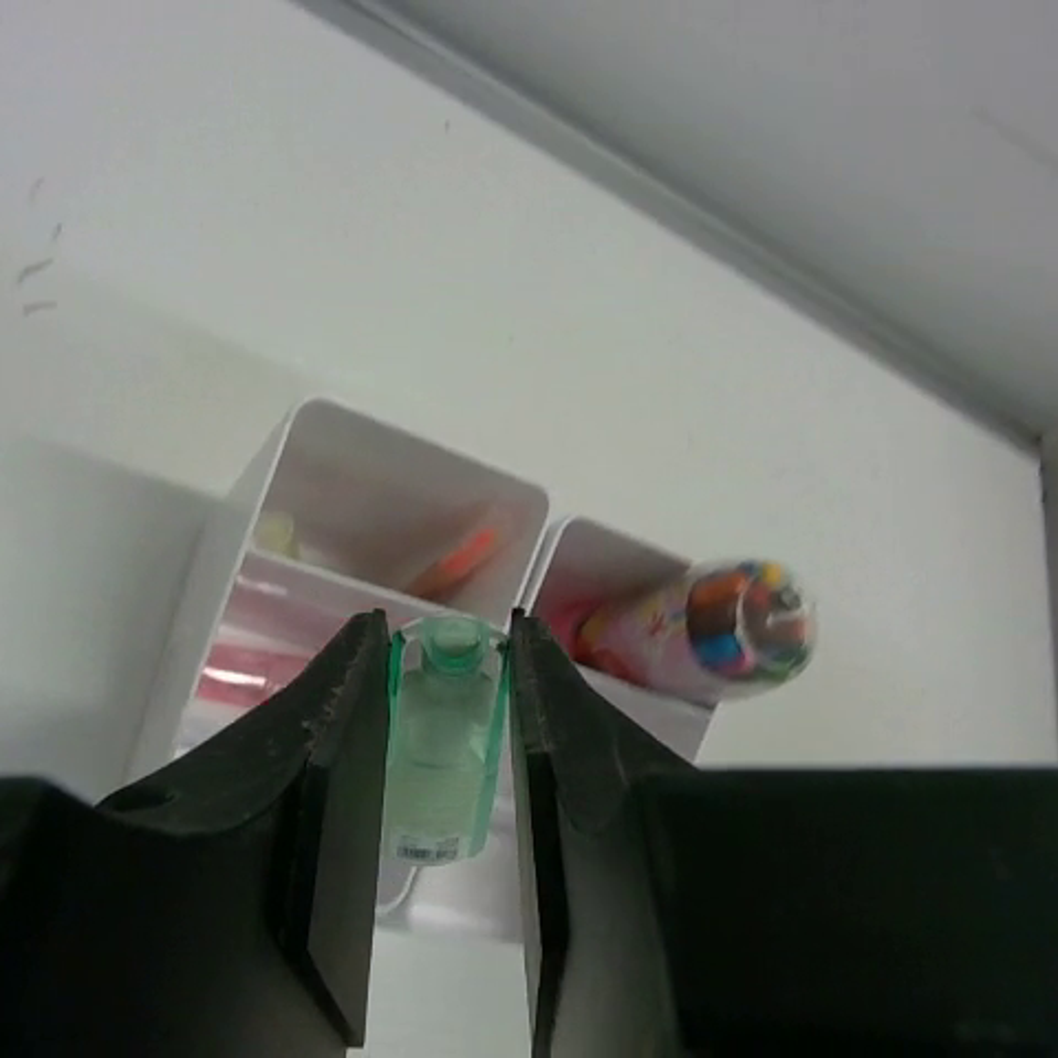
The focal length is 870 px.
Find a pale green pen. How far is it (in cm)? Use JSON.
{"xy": [441, 750], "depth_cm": 14.7}
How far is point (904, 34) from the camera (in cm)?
49.8
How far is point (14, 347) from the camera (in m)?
0.35
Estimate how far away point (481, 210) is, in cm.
49.7
